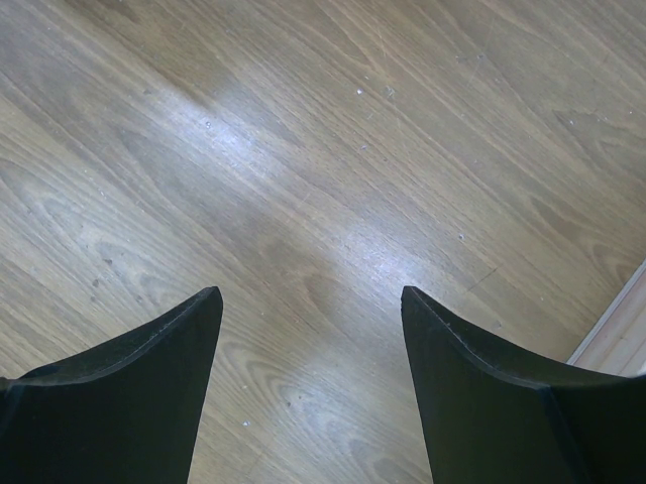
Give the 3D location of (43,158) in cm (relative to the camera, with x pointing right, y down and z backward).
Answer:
(-18.4, -5.6, -25.6)

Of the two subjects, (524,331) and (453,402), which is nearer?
(453,402)

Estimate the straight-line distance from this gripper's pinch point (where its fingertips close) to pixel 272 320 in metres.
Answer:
0.125

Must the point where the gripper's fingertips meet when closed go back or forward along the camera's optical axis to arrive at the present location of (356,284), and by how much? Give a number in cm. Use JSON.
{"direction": "forward", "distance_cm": 12.0}

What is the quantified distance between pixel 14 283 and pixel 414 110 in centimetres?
28.9

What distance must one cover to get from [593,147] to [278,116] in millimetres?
223

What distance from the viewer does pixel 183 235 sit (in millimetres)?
262

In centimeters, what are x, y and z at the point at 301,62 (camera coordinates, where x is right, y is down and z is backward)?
(-1.6, -12.3, -26.5)

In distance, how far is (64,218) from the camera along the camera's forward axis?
0.257 meters

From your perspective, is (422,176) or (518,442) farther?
(422,176)

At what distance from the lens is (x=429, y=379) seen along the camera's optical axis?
11.0 cm

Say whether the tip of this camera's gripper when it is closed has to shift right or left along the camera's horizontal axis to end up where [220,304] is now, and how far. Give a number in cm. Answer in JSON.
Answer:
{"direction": "left", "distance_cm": 3.4}

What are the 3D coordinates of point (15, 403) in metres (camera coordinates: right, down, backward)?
(-0.041, 0.021, -0.051)

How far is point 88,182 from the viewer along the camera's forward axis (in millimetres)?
258

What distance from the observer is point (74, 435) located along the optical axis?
63mm

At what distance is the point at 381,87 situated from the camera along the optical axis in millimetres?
269

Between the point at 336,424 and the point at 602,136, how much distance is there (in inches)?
10.83

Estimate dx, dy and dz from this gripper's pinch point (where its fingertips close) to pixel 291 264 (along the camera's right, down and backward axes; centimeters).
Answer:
(-1.7, -0.6, -11.7)

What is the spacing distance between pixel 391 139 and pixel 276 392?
0.618 feet

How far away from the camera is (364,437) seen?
271 millimetres

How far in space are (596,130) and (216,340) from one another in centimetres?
29.2

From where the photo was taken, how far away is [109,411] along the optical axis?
0.240 ft

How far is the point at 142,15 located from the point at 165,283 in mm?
178

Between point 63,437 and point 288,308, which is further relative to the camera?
point 288,308

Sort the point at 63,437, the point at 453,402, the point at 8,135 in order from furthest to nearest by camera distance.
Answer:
1. the point at 8,135
2. the point at 453,402
3. the point at 63,437

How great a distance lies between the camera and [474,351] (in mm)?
85

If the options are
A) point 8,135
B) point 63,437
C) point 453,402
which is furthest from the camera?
point 8,135
